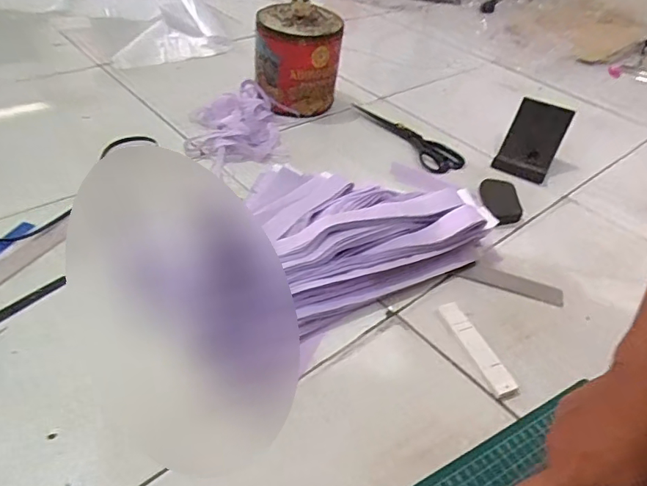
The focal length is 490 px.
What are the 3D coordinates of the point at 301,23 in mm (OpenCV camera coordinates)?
(-35, -353, 783)

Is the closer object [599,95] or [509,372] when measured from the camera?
[509,372]

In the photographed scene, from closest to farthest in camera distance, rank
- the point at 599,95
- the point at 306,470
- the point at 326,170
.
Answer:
1. the point at 306,470
2. the point at 326,170
3. the point at 599,95

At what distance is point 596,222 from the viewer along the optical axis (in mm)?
721

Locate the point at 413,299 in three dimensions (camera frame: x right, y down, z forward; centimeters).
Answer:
(10.4, 6.5, 56.1)

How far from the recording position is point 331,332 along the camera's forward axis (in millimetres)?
516

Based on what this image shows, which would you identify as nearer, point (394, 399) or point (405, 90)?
point (394, 399)

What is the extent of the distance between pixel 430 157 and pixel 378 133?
4.40 inches

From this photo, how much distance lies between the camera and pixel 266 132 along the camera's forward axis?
79.4 cm

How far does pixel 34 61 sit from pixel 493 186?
1121 millimetres

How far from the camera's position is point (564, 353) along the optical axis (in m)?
0.52

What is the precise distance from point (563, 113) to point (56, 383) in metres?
0.78

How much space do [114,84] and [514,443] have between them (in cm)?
84.5

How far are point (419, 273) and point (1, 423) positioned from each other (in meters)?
0.43

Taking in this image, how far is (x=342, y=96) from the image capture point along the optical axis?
93.0 centimetres

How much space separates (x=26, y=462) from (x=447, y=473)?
1.123 ft

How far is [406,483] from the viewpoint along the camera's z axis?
40.3cm

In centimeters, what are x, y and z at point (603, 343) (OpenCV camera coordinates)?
(30.6, 11.0, 53.2)

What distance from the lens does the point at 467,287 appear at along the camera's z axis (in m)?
0.58

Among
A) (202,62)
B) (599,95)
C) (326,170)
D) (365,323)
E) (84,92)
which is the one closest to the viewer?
(365,323)

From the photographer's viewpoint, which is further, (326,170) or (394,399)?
(326,170)

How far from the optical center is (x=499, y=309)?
566 millimetres

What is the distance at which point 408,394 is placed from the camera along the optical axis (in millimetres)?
473
